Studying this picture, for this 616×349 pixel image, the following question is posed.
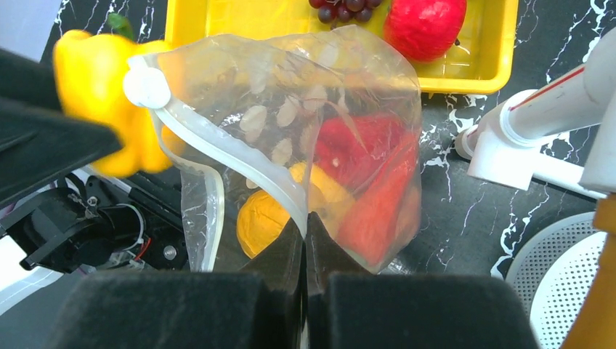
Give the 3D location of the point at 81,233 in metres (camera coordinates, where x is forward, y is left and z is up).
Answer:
(0.329, 0.239, -0.059)

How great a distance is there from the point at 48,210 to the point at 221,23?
11.85 inches

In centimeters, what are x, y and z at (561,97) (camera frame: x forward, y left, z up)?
(12.6, -10.2, 3.3)

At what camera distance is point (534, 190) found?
33.6cm

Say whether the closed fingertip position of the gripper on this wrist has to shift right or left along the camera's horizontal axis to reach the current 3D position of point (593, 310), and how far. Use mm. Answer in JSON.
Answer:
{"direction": "right", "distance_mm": 74}

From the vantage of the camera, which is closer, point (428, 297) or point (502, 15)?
point (428, 297)

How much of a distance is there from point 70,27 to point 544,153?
671 mm

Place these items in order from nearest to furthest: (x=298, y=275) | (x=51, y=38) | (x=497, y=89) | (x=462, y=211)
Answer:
(x=298, y=275), (x=497, y=89), (x=462, y=211), (x=51, y=38)

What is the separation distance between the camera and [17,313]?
0.515 meters

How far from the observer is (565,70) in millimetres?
328

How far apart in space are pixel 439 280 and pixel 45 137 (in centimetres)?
18.4

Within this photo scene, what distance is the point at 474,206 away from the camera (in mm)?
350

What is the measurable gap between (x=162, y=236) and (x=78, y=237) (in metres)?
0.124

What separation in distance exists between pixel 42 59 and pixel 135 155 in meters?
0.489

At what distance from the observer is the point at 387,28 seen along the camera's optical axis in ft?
1.042

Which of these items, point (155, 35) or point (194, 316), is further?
point (155, 35)

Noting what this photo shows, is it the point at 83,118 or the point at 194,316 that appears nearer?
the point at 194,316

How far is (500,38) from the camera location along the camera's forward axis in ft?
0.952

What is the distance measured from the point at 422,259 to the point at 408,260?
16 mm

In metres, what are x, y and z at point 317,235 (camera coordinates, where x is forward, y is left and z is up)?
(0.110, -0.003, -0.020)

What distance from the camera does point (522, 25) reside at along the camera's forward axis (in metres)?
0.337

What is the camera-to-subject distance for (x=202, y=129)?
0.114 meters

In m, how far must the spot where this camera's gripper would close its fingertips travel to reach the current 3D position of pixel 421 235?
0.257

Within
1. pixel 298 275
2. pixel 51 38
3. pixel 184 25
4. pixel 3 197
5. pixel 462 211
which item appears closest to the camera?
pixel 298 275

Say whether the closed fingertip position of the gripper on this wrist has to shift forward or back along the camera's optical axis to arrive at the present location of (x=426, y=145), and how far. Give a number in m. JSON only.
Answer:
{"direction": "forward", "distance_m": 0.212}

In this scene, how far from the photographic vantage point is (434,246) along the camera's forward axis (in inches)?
14.21

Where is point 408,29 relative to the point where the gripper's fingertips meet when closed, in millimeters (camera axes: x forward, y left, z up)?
(149, -97, 160)
